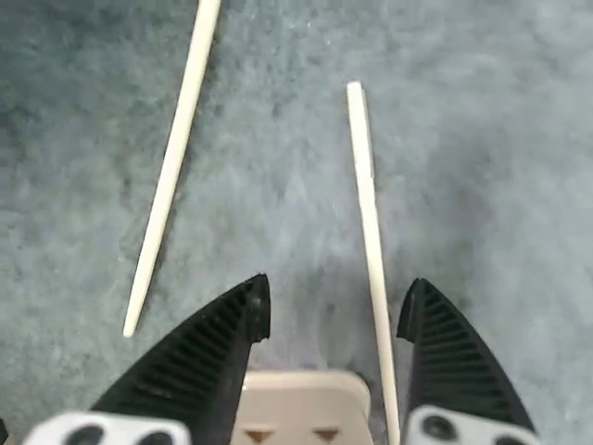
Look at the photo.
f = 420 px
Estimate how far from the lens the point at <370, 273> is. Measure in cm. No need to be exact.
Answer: I'd estimate 18 centimeters.
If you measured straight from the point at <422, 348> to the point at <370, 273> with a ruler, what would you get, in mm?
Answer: Somewhere around 79 millimeters.
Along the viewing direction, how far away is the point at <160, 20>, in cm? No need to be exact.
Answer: It's roughly 14 centimeters from the lens.
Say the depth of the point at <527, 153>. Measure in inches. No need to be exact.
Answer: Around 7 inches.
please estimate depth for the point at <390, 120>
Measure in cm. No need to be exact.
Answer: The depth is 16 centimeters.
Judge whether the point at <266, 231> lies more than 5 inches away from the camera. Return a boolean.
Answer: true
